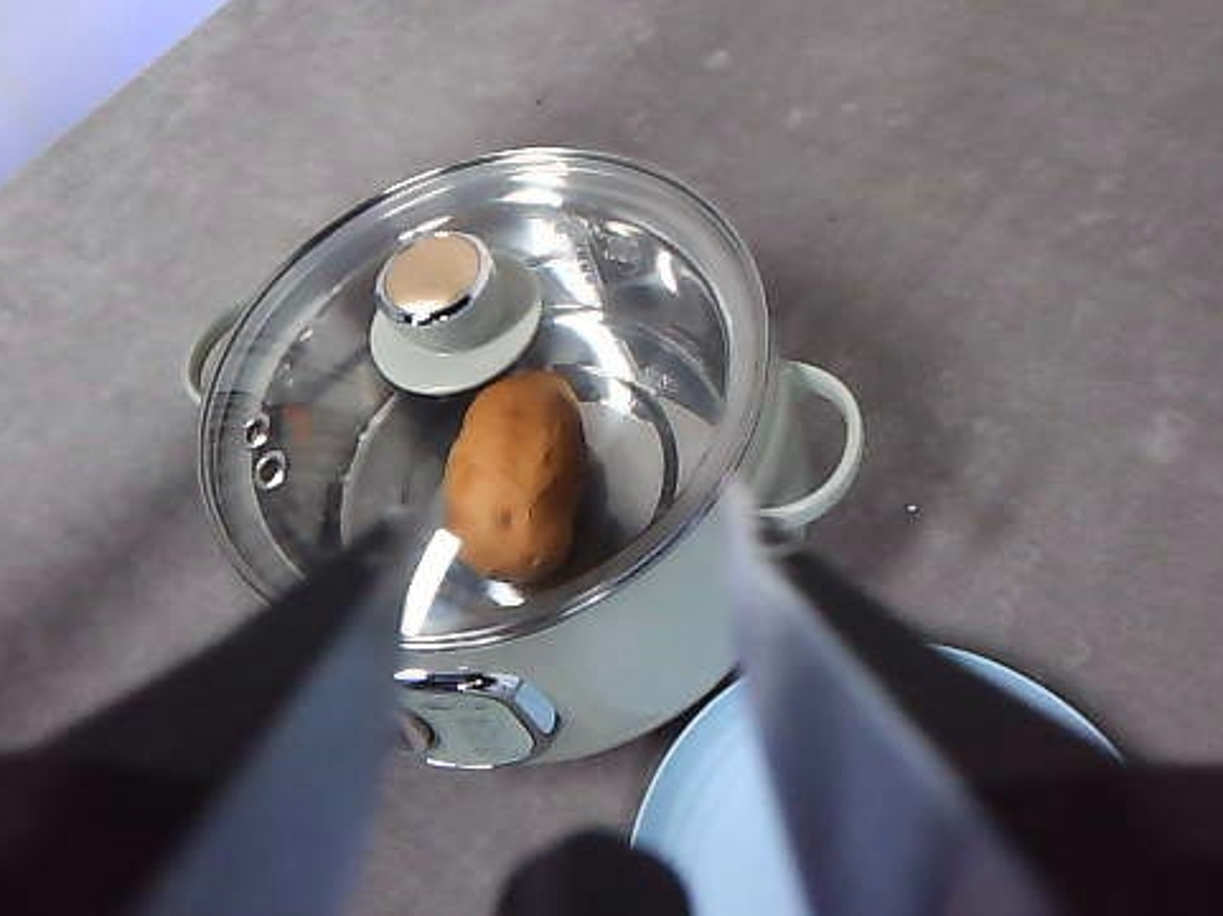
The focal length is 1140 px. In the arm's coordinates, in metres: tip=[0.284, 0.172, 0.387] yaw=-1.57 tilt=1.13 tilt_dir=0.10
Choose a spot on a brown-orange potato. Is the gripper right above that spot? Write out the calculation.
Brown-orange potato: at (514, 477)
Where the gripper would land: below the picture
Gap right in the picture ≈ -0.076 m
Gap up in the picture ≈ 0.195 m
Picture right, in the arm's axes = (cos(yaw), sin(yaw)) = (cos(-1.57), sin(-1.57)) = (0.001, -1.000)
Picture up, in the arm's axes = (-sin(yaw), cos(yaw)) = (1.000, 0.001)
Move = gap right * picture right + gap up * picture up = -0.076 * (0.001, -1.000) + 0.195 * (1.000, 0.001) = (0.195, 0.076) m
Target = tip + move = (0.284, 0.172) + (0.195, 0.076) = (0.479, 0.248) m
Length of the move = sqrt(0.195^2 + 0.076^2) = 0.209 m
Lined up (within 0.02 m)? 0.209 >= 0.02, so no
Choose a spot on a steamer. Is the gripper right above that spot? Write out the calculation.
Steamer: at (664, 624)
Where the gripper would land: below the picture
Gap right in the picture ≈ -0.020 m
Gap up in the picture ≈ 0.132 m
Picture right, in the arm's axes = (cos(yaw), sin(yaw)) = (cos(-1.57), sin(-1.57)) = (0.001, -1.000)
Picture up, in the arm's axes = (-sin(yaw), cos(yaw)) = (1.000, 0.001)
Move = gap right * picture right + gap up * picture up = -0.020 * (0.001, -1.000) + 0.132 * (1.000, 0.001) = (0.132, 0.020) m
Target = tip + move = (0.284, 0.172) + (0.132, 0.020) = (0.416, 0.192) m
Length of the move = sqrt(0.132^2 + 0.020^2) = 0.134 m
Lined up (within 0.02 m)? 0.134 >= 0.02, so no
